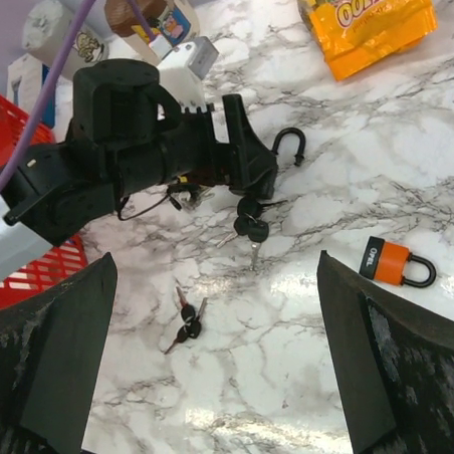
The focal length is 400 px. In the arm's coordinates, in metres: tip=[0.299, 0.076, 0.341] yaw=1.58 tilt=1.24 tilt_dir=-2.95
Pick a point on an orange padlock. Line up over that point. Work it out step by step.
Orange padlock: pixel (384, 262)
Where the gripper would land: (367, 318)
Offset right in the image ~ 0.028 m
Offset up in the image ~ 0.054 m
Image right, in the arm's axes = (cos(yaw), sin(yaw)) = (cos(1.58), sin(1.58)) = (-0.009, 1.000)
Image up, in the arm's axes = (-sin(yaw), cos(yaw)) = (-1.000, -0.009)
Move = offset right * image right + offset up * image up = 0.028 * (-0.009, 1.000) + 0.054 * (-1.000, -0.009) = (-0.054, 0.028) m
Goal = tip + move = (0.299, 0.076) + (-0.054, 0.028) = (0.245, 0.104) m
Length of the move = sqrt((-0.054)**2 + 0.028**2) = 0.061 m
Lined up before moving (within 0.02 m)? 0.061 >= 0.02, so no
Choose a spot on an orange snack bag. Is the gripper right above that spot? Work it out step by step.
Orange snack bag: pixel (364, 17)
Where the gripper would land: (367, 318)
Offset right in the image ~ 0.048 m
Offset up in the image ~ 0.330 m
Image right, in the arm's axes = (cos(yaw), sin(yaw)) = (cos(1.58), sin(1.58)) = (-0.009, 1.000)
Image up, in the arm's axes = (-sin(yaw), cos(yaw)) = (-1.000, -0.009)
Move = offset right * image right + offset up * image up = 0.048 * (-0.009, 1.000) + 0.330 * (-1.000, -0.009) = (-0.330, 0.045) m
Goal = tip + move = (0.299, 0.076) + (-0.330, 0.045) = (-0.031, 0.121) m
Length of the move = sqrt((-0.330)**2 + 0.045**2) = 0.333 m
Lined up (within 0.02 m)? 0.333 >= 0.02, so no
